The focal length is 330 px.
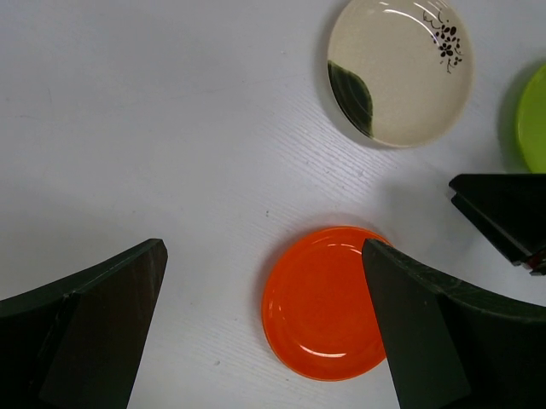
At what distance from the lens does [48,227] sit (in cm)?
27.2

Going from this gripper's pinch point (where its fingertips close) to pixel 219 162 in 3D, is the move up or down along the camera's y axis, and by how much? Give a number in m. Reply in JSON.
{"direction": "up", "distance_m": 0.058}

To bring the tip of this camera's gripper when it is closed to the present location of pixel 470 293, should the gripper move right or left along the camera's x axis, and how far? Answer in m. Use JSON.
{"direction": "right", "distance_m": 0.056}

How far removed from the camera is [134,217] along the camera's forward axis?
284mm

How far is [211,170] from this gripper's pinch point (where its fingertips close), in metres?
0.16

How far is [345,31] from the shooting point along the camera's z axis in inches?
12.05

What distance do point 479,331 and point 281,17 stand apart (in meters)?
0.30

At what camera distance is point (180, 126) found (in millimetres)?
286

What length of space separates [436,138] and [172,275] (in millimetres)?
279

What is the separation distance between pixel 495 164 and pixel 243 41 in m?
0.28

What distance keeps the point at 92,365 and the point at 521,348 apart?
10.2 cm

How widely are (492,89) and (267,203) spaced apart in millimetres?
264

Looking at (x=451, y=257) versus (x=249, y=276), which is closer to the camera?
(x=249, y=276)

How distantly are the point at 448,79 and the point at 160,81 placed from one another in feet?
0.90

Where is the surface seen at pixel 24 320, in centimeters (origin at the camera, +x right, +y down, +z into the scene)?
(-5.2, 2.3, 6.8)

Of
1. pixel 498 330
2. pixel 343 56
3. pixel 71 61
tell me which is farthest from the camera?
pixel 343 56

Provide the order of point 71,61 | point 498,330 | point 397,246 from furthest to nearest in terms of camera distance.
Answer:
1. point 397,246
2. point 71,61
3. point 498,330

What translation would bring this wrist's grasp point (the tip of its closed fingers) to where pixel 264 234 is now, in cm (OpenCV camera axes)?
(-0.4, 0.7, 15.8)

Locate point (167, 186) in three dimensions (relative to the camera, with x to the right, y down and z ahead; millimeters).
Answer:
(-93, -20, 288)

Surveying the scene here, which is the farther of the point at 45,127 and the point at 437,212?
the point at 437,212

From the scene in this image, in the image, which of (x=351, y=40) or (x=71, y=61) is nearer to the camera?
(x=71, y=61)

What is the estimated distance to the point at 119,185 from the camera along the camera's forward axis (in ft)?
0.92

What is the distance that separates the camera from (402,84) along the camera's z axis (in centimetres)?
32.2

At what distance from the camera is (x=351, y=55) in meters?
0.31

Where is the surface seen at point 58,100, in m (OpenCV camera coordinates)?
(-0.175, -0.088, 0.266)

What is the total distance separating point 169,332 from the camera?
0.30 metres

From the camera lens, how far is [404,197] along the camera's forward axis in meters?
0.33
